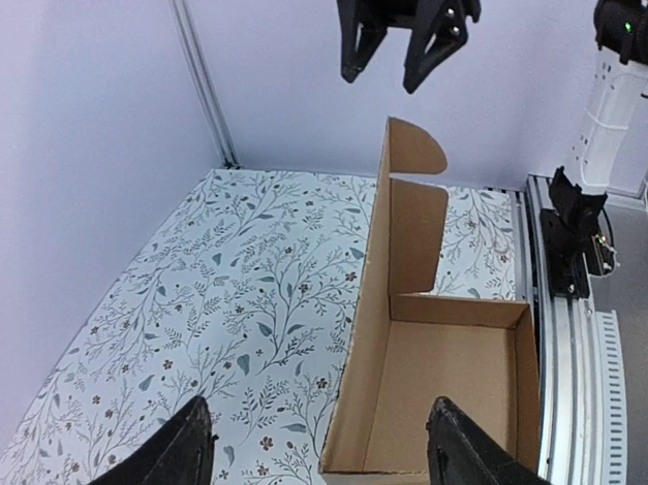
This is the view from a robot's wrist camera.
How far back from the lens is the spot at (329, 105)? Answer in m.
0.717 m from the camera.

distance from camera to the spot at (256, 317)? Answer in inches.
The spot at (256, 317) sits about 20.5 in away.

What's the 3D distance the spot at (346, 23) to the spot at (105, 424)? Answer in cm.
Around 57.8 cm.

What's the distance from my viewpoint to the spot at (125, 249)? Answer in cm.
The camera is 63.6 cm from the spot at (125, 249).

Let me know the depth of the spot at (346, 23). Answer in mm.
Roughly 216 mm.

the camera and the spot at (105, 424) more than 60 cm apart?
No.

